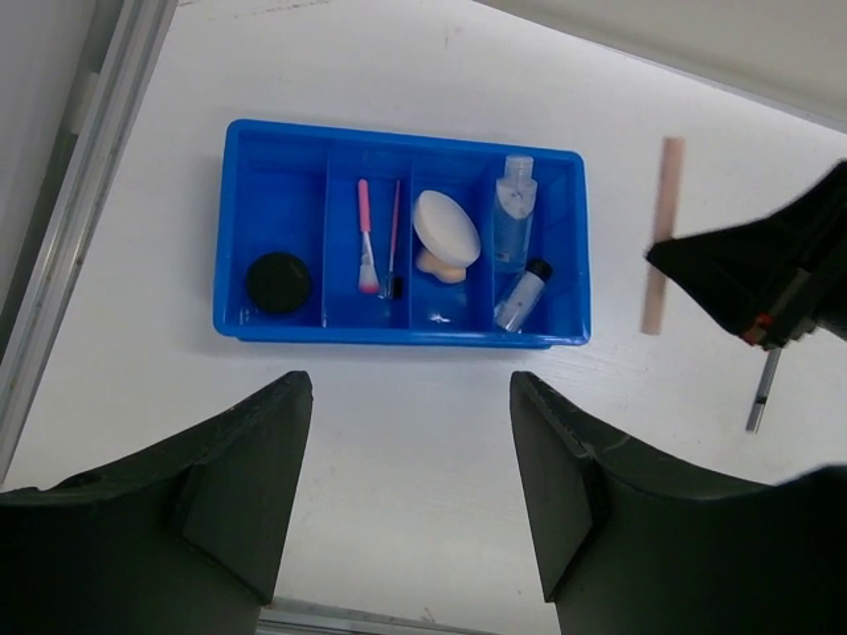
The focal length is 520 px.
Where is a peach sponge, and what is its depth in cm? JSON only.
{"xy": [445, 271], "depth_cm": 53.4}
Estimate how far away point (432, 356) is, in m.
0.55
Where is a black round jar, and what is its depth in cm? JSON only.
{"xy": [279, 282], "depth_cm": 50.2}
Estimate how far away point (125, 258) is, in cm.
51.4
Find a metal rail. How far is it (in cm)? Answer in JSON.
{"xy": [78, 199], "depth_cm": 53.0}
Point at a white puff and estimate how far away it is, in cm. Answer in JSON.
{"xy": [449, 222], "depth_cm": 53.1}
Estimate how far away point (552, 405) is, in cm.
11.1
